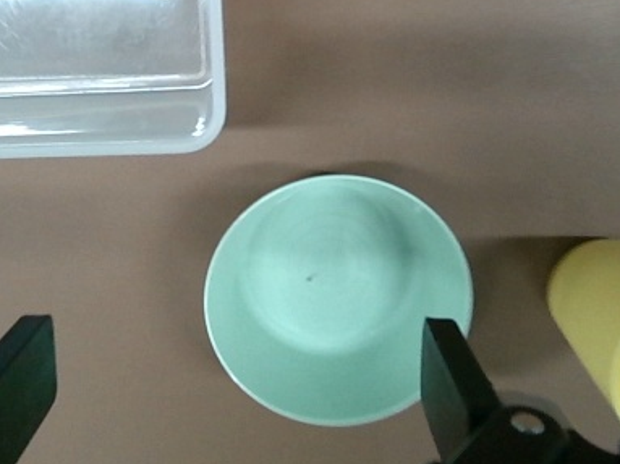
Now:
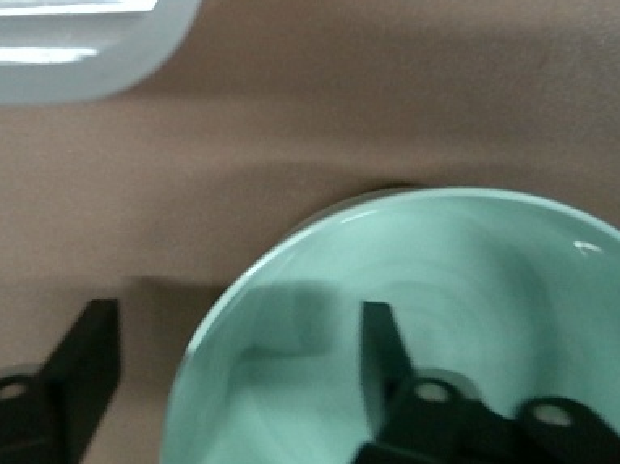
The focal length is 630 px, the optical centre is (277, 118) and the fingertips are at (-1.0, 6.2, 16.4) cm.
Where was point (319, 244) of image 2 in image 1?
[274, 204]
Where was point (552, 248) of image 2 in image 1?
[398, 202]
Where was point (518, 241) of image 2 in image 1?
[382, 200]
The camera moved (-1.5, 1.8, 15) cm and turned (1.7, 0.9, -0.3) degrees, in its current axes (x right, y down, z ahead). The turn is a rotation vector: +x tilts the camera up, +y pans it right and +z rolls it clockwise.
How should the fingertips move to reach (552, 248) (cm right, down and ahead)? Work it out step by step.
In image 1: (398, 202)
Lens distortion: small
With the camera's turn undone = (398, 202) rotated by (-1.7, -0.9, 0.3) degrees = (388, 221)
Parallax in x = 388 − 552 = -164 px
Pixels from centre = 388 − 277 = 111 px
Depth = (focal length × move right − pixels from centre × move ahead) ÷ parallax = (630 × (-1.5) − 111 × 15) ÷ (-164) = (-945 − 1665) ÷ (-164) = -2610 ÷ (-164) = 15.9 cm
Right of the camera = (x − centre x) × depth ÷ focal length = (552 − 277) × 15.9 ÷ 630 = 6.9 cm
Down from the camera = (y − centre y) × depth ÷ focal length = (248 − 118) × 15.9 ÷ 630 = 3.3 cm
Offset = (right, down, depth) − fingertips = (6.9, 3.3, 15.9) − (-1.0, 6.2, 16.4) = (7.9, -2.9, -0.5) cm
Between the fingers? no
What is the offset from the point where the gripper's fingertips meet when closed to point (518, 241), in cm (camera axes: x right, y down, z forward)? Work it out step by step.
In image 1: (382, 200)
Lens distortion: small
With the camera's turn undone = (382, 200) rotated by (-1.7, -0.9, 0.3) degrees = (372, 219)
Parallax in x = 372 − 518 = -146 px
Pixels from centre = 372 − 277 = 95 px
Depth = (focal length × move right − pixels from centre × move ahead) ÷ parallax = (630 × (-1.5) − 95 × 15) ÷ (-146) = (-945 − 1425) ÷ (-146) = -2370 ÷ (-146) = 16.2 cm
Right of the camera = (x − centre x) × depth ÷ focal length = (518 − 277) × 16.2 ÷ 630 = 6.2 cm
Down from the camera = (y − centre y) × depth ÷ focal length = (241 − 118) × 16.2 ÷ 630 = 3.2 cm
Offset = (right, down, depth) − fingertips = (6.2, 3.2, 16.2) − (-1.0, 6.2, 16.4) = (7.2, -3.0, -0.2) cm
Between the fingers? no
